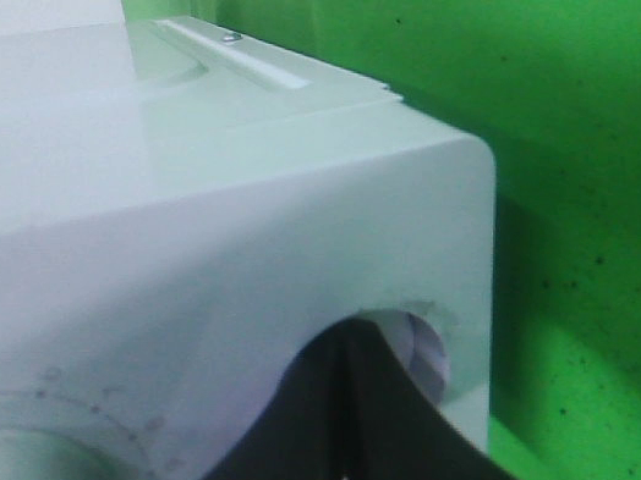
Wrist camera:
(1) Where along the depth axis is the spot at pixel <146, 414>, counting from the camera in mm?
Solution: 97 mm
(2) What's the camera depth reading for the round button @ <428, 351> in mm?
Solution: 119 mm
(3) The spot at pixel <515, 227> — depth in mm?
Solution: 131 mm
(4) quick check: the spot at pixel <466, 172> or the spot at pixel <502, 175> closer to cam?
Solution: the spot at pixel <466, 172>
